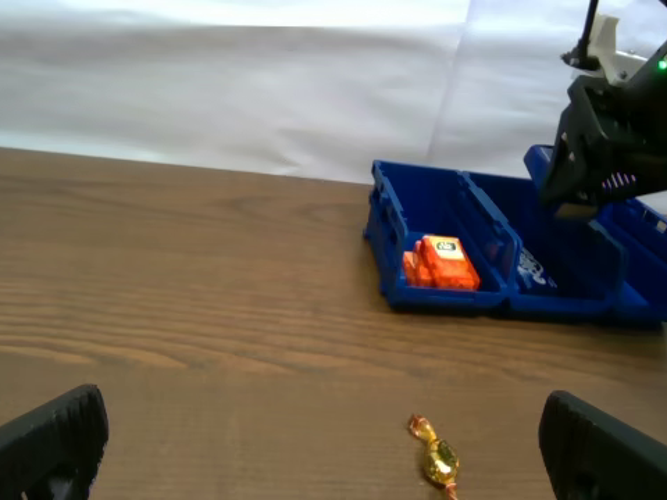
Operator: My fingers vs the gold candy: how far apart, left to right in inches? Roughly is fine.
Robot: 3 inches to the right
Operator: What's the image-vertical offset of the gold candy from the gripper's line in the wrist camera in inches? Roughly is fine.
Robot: 6 inches down
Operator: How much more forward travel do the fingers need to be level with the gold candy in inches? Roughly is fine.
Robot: 5 inches
